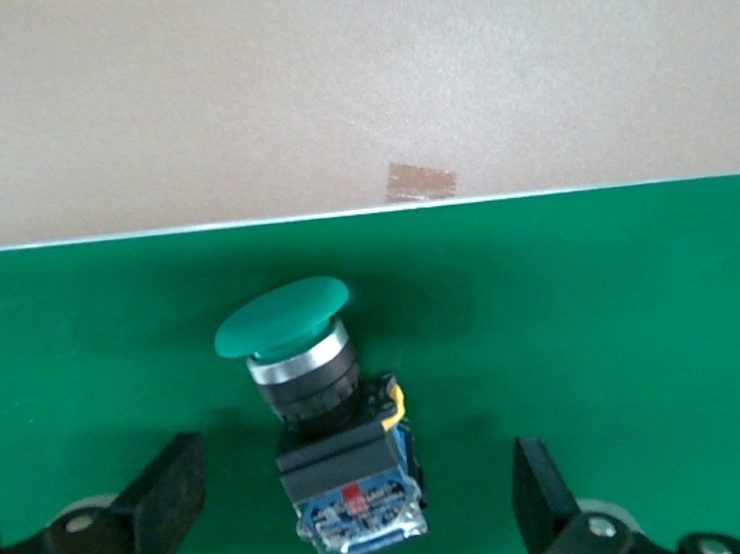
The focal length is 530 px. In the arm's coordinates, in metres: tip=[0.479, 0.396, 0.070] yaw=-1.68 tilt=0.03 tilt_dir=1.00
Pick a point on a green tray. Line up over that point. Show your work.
Green tray: at (642, 328)
Going straight down, the gripper lands at: (363, 450)
Offset right in the image ≈ 0.089 m
Offset up in the image ≈ 0.037 m
Image right, in the arm's axes = (cos(yaw), sin(yaw)) = (cos(-1.68), sin(-1.68)) = (-0.109, -0.994)
Image up, in the arm's axes = (-sin(yaw), cos(yaw)) = (0.994, -0.109)
Move = offset right * image right + offset up * image up = 0.089 * (-0.109, -0.994) + 0.037 * (0.994, -0.109) = (0.027, -0.092) m
Target = tip + move = (0.479, 0.396) + (0.027, -0.092) = (0.506, 0.304) m
Length of the move = sqrt(0.027^2 + (-0.092)^2) = 0.096 m
Already lined up (within 0.02 m)? 0.096 >= 0.02, so no
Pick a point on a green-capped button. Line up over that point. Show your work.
Green-capped button: at (283, 321)
Going straight down, the gripper lands at: (363, 450)
Offset right in the image ≈ -0.022 m
Offset up in the image ≈ 0.043 m
Image right, in the arm's axes = (cos(yaw), sin(yaw)) = (cos(-1.68), sin(-1.68)) = (-0.109, -0.994)
Image up, in the arm's axes = (-sin(yaw), cos(yaw)) = (0.994, -0.109)
Move = offset right * image right + offset up * image up = -0.022 * (-0.109, -0.994) + 0.043 * (0.994, -0.109) = (0.045, 0.017) m
Target = tip + move = (0.479, 0.396) + (0.045, 0.017) = (0.524, 0.413) m
Length of the move = sqrt(0.045^2 + 0.017^2) = 0.048 m
Already lined up (within 0.02 m)? 0.048 >= 0.02, so no
